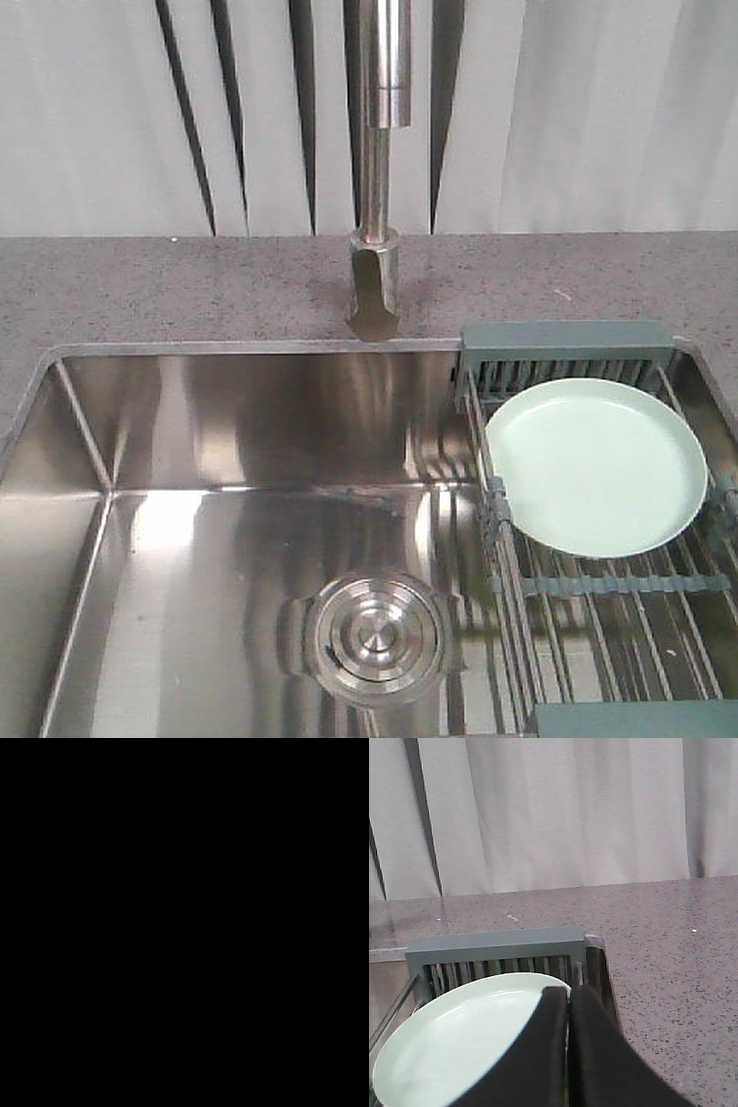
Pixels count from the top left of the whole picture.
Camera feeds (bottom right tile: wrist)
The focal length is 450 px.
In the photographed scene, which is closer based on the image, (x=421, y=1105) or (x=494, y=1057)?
(x=421, y=1105)

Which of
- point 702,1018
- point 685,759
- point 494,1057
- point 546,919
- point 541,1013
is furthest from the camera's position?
point 685,759

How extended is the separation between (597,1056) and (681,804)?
0.565 metres

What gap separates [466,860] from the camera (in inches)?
24.98

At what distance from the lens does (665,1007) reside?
0.334 m

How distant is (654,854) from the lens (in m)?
0.622

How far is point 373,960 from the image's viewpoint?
491mm

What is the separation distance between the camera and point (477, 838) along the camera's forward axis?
0.622 m

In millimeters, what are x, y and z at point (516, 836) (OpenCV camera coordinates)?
(-51, -120, 626)

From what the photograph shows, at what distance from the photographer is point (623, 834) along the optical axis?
61.7 cm

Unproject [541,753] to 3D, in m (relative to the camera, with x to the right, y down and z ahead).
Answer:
(-0.015, -0.218, 0.579)

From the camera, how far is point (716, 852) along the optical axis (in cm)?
62.0

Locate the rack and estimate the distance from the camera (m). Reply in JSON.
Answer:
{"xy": [495, 949], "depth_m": 0.471}

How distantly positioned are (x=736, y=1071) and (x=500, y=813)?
0.461 m

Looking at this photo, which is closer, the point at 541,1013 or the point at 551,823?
the point at 541,1013

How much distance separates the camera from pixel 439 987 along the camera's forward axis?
0.491 meters

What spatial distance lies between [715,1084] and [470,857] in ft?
1.524

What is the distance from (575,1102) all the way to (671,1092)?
27 mm
